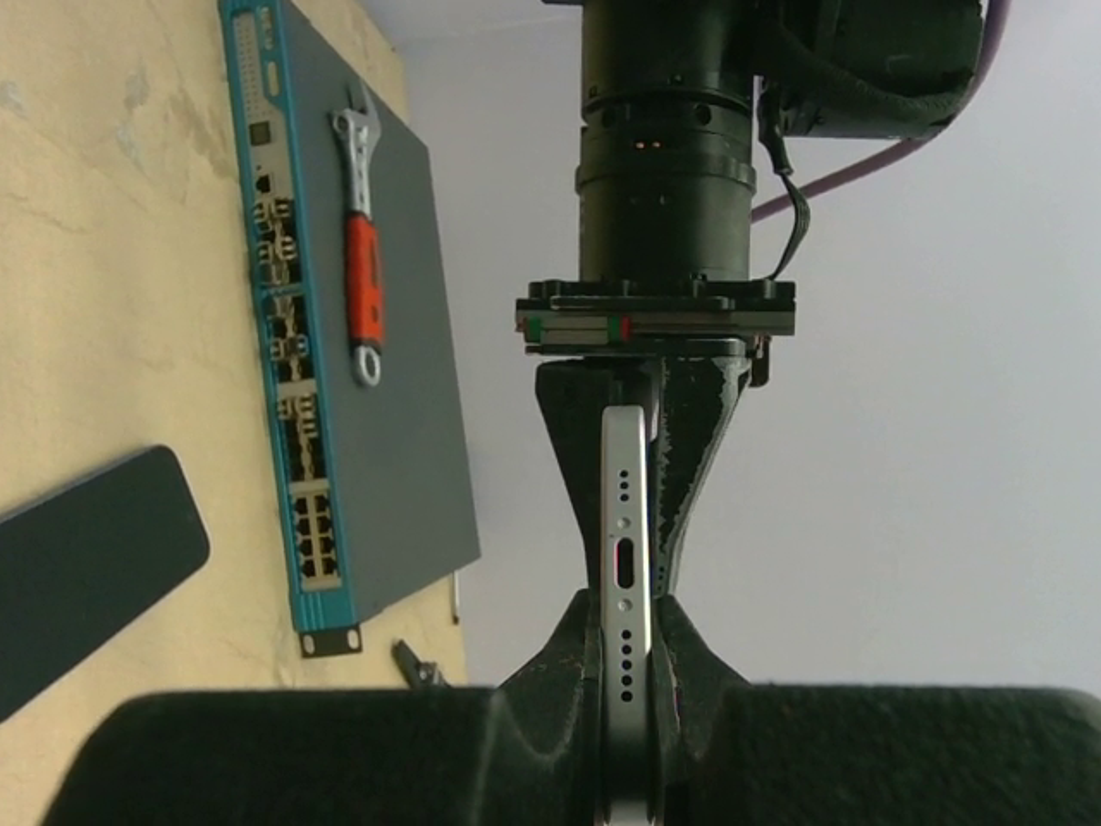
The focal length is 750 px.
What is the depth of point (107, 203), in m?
0.385
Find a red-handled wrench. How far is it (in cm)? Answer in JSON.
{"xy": [355, 121], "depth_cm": 57.3}
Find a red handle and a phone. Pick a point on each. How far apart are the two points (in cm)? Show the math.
Red handle: at (365, 265), depth ≈ 56.1 cm
Phone: at (31, 589), depth ≈ 30.4 cm
Gap across the image ≈ 19.2 cm
Depth gap = 56.1 - 30.4 = 25.7 cm
Distance = √(gap across the image² + depth gap²) = √(19.2² + 25.7²) = 32.1 cm
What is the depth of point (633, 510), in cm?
12.7
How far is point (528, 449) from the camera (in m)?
0.835
